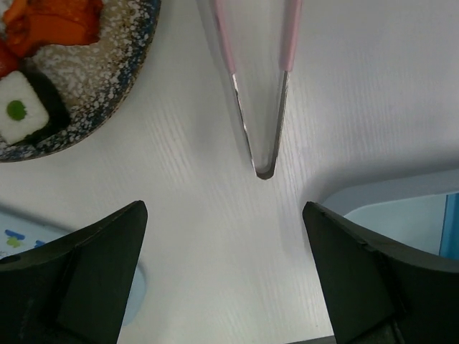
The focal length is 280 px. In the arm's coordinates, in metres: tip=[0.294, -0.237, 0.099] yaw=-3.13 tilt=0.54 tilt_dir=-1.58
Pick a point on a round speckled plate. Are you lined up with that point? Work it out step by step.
Round speckled plate: pixel (93, 77)
Where the gripper would land: (227, 164)
Offset right in the picture ≈ -0.097 m
Offset up in the picture ≈ 0.068 m
Picture right, in the arm's axes = (cos(yaw), sin(yaw)) = (cos(-3.13), sin(-3.13)) = (-1.000, -0.012)
Picture up, in the arm's axes = (-sin(yaw), cos(yaw)) = (0.012, -1.000)
Move = offset right × picture right + offset up × picture up = -0.097 × (-1.000, -0.012) + 0.068 × (0.012, -1.000) = (0.098, -0.067) m
Goal = tip + move = (0.294, -0.237) + (0.098, -0.067) = (0.392, -0.304) m
Length of the move = √(0.098² + (-0.067)²) = 0.119 m
Lined up (within 0.02 m)? 0.119 ≥ 0.02, so no
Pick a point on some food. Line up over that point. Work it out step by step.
Food: pixel (37, 23)
Where the gripper would land: (227, 164)
Offset right in the picture ≈ -0.114 m
Offset up in the picture ≈ 0.098 m
Picture right, in the arm's axes = (cos(yaw), sin(yaw)) = (cos(-3.13), sin(-3.13)) = (-1.000, -0.012)
Picture up, in the arm's axes = (-sin(yaw), cos(yaw)) = (0.012, -1.000)
Move = offset right × picture right + offset up × picture up = -0.114 × (-1.000, -0.012) + 0.098 × (0.012, -1.000) = (0.115, -0.097) m
Goal = tip + move = (0.294, -0.237) + (0.115, -0.097) = (0.409, -0.334) m
Length of the move = √(0.115² + (-0.097)²) = 0.150 m
Lined up before moving (within 0.02 m)? 0.150 ≥ 0.02, so no
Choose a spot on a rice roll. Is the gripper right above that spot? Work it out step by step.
Rice roll: pixel (34, 114)
Where the gripper would land: (227, 164)
Offset right in the picture ≈ -0.131 m
Offset up in the picture ≈ 0.044 m
Picture right, in the arm's axes = (cos(yaw), sin(yaw)) = (cos(-3.13), sin(-3.13)) = (-1.000, -0.012)
Picture up, in the arm's axes = (-sin(yaw), cos(yaw)) = (0.012, -1.000)
Move = offset right × picture right + offset up × picture up = -0.131 × (-1.000, -0.012) + 0.044 × (0.012, -1.000) = (0.132, -0.042) m
Goal = tip + move = (0.294, -0.237) + (0.132, -0.042) = (0.426, -0.279) m
Length of the move = √(0.132² + (-0.042)²) = 0.139 m
Lined up (within 0.02 m)? 0.139 ≥ 0.02, so no
